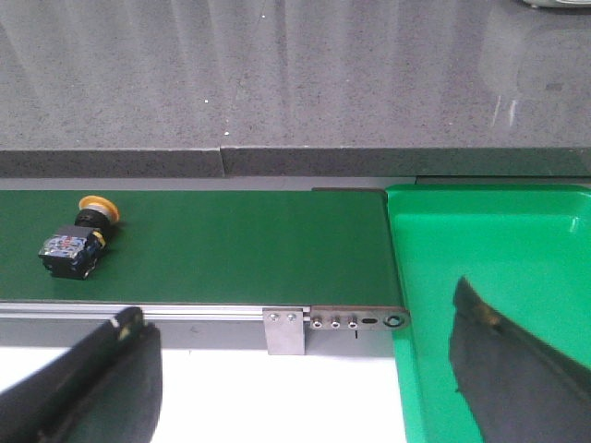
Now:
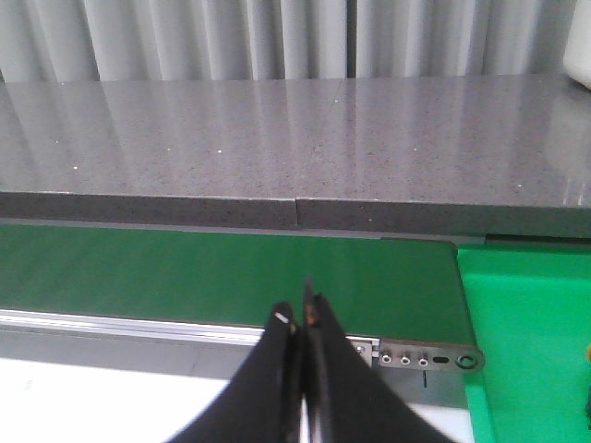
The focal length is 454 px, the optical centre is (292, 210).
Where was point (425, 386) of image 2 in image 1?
[356, 337]
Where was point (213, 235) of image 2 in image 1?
[131, 194]
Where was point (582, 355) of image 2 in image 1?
[501, 294]
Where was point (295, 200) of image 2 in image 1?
[219, 150]
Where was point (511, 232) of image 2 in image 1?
[440, 173]
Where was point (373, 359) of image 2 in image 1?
[304, 323]
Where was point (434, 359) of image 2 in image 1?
[363, 320]
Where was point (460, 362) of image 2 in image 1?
[387, 321]
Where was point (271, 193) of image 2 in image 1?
[192, 141]
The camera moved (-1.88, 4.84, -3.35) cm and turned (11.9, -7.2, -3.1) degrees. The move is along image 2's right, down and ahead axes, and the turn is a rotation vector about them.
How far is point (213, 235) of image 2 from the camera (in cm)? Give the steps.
Same point in image 1: (131, 194)
Lens distortion: small
Corrected for the turn = (131, 194) rotated by (-11.9, 7.2, 3.1) degrees = (190, 281)
Parallax in y = 281 - 235 = 46 px
Pixels from centre = 281 - 210 = 71 px
Depth = (focal length · move down - pixels from centre · move ahead) / parallax = (454 · 4.84 - 71 · (-3.35)) / 46 = (2197.36 - (-237.85)) / 46 = 2435.21 / 46 = 52.9 cm
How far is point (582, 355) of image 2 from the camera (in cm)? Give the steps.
Same point in image 1: (501, 294)
Lens distortion: small
Corrected for the turn = (501, 294) rotated by (-11.9, 7.2, 3.1) degrees = (584, 422)
Parallax in y = 422 - 355 = 67 px
Pixels from centre = 422 - 210 = 212 px
Depth = (focal length · move down - pixels from centre · move ahead) / parallax = (454 · 4.84 - 212 · (-3.35)) / 67 = (2197.36 - (-710.2)) / 67 = 2907.56 / 67 = 43.4 cm
